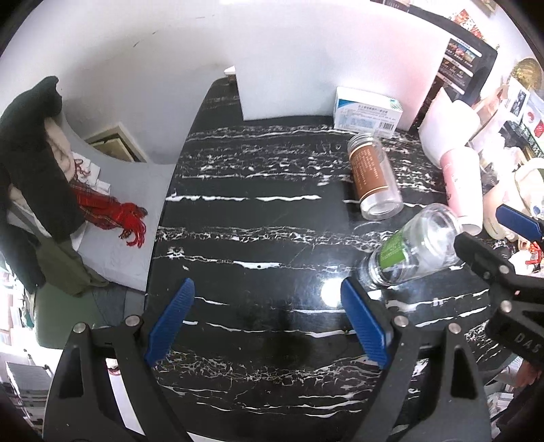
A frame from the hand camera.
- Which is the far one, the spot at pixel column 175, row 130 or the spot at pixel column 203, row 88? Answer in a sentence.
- The spot at pixel column 175, row 130 lies farther out.
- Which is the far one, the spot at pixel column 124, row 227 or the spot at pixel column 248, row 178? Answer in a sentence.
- The spot at pixel column 124, row 227 lies farther out.
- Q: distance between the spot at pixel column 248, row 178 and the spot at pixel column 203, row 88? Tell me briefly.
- Somewhere around 16.7 in.
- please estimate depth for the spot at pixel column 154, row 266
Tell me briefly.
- About 11.0 in from the camera.
